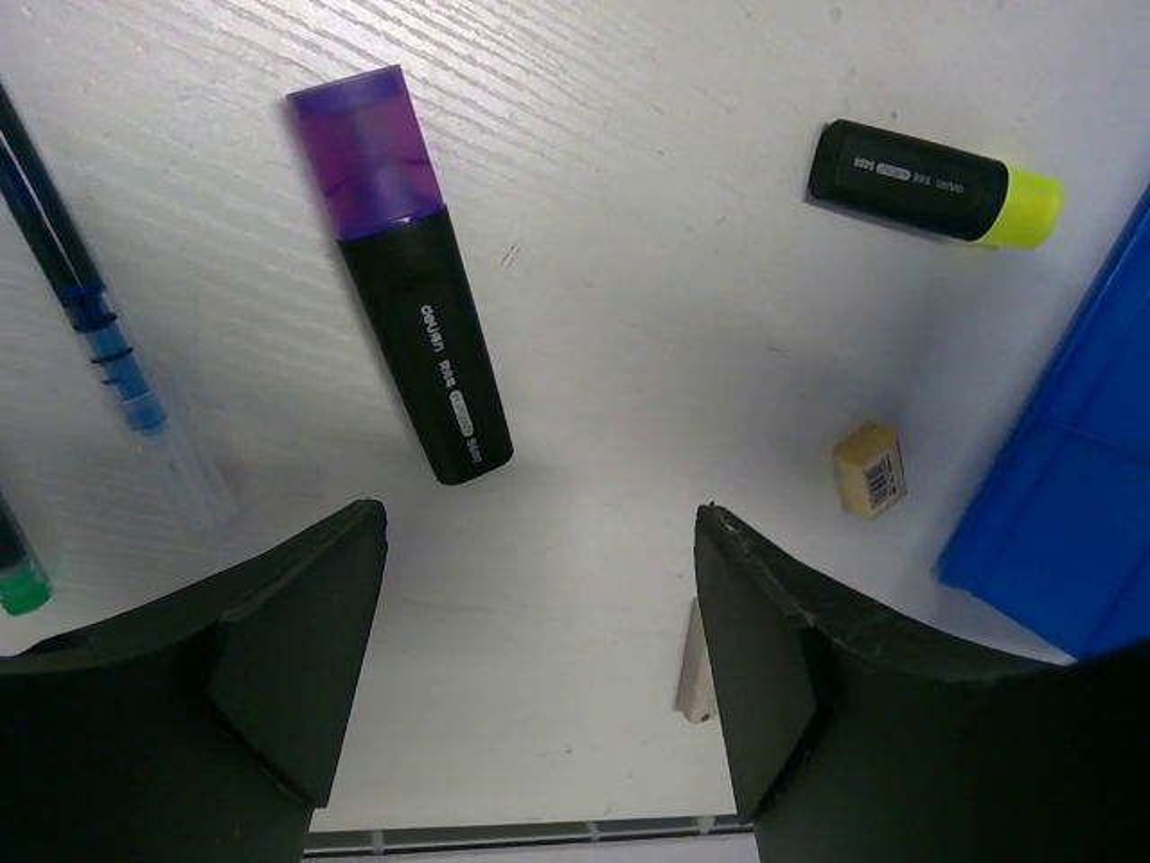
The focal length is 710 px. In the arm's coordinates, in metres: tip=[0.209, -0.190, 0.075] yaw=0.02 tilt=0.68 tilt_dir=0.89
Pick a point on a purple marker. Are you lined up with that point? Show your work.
Purple marker: at (356, 124)
Spot straight below the gripper: (456, 436)
Gap right in the image ≈ -0.018 m
Gap up in the image ≈ 0.078 m
Image right, in the arm's axes = (cos(yaw), sin(yaw)) = (cos(0.02), sin(0.02)) = (1.000, 0.020)
Image up, in the arm's axes = (-sin(yaw), cos(yaw)) = (-0.020, 1.000)
Move = gap right × image right + gap up × image up = -0.018 × (1.000, 0.020) + 0.078 × (-0.020, 1.000) = (-0.020, 0.078) m
Goal = tip + move = (0.209, -0.190) + (-0.020, 0.078) = (0.189, -0.112) m
Distance to move = √((-0.020)² + 0.078²) = 0.081 m
Lined up (within 0.02 m)? 0.081 ≥ 0.02, so no
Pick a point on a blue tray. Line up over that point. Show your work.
Blue tray: at (1048, 543)
Spot straight below the gripper: (456, 436)
Gap right in the image ≈ 0.245 m
Gap up in the image ≈ -0.082 m
Image right, in the arm's axes = (cos(yaw), sin(yaw)) = (cos(0.02), sin(0.02)) = (1.000, 0.020)
Image up, in the arm's axes = (-sin(yaw), cos(yaw)) = (-0.020, 1.000)
Move = gap right × image right + gap up × image up = 0.245 × (1.000, 0.020) + (-0.082) × (-0.020, 1.000) = (0.247, -0.077) m
Goal = tip + move = (0.209, -0.190) + (0.247, -0.077) = (0.456, -0.267) m
Distance to move = √(0.247² + (-0.077)²) = 0.259 m
Already lined up (within 0.02 m)? 0.259 ≥ 0.02, so no
